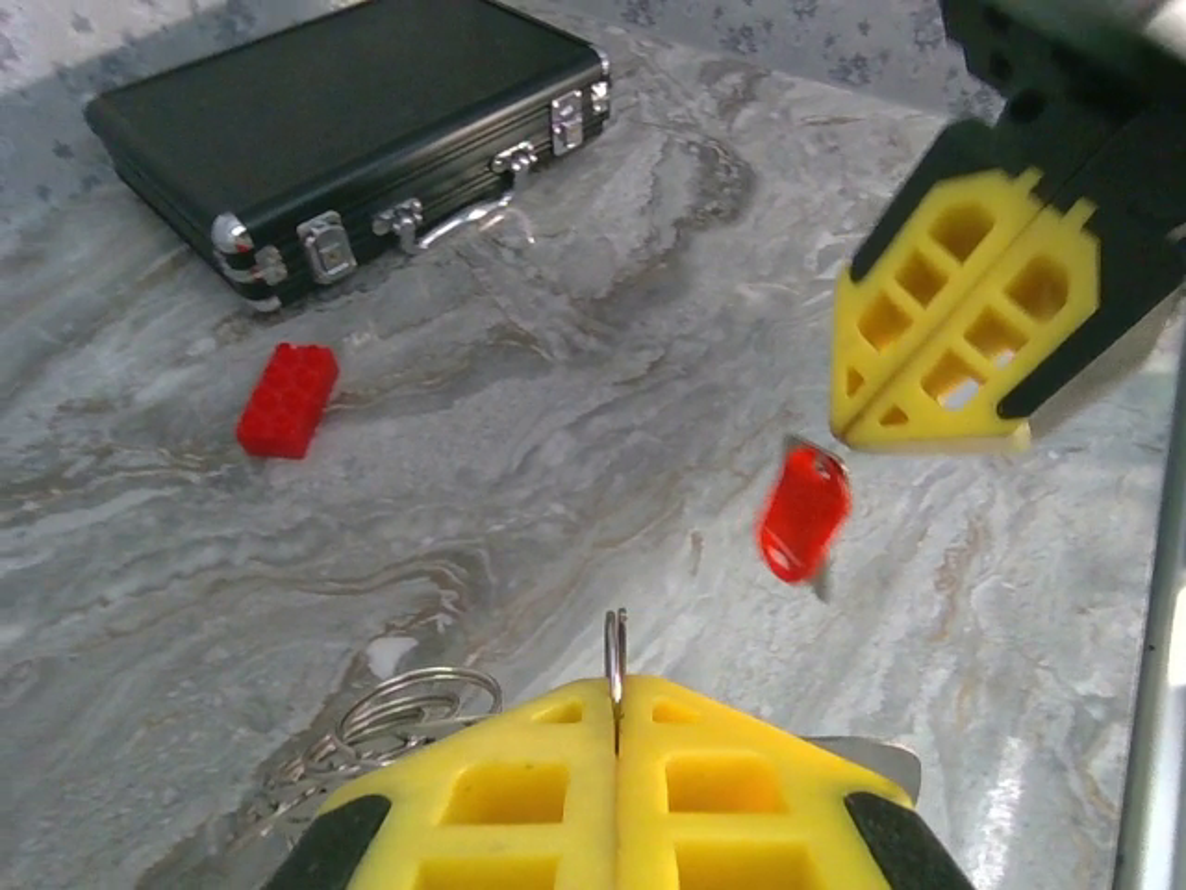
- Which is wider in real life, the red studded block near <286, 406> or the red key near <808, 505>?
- the red studded block
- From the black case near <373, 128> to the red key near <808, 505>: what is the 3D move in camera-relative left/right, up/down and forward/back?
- right: 7.6 inches, then down: 8.3 inches, then back: 10.4 inches
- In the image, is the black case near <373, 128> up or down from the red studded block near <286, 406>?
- up
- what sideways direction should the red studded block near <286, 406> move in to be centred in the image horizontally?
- right
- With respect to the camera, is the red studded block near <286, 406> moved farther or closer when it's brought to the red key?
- closer
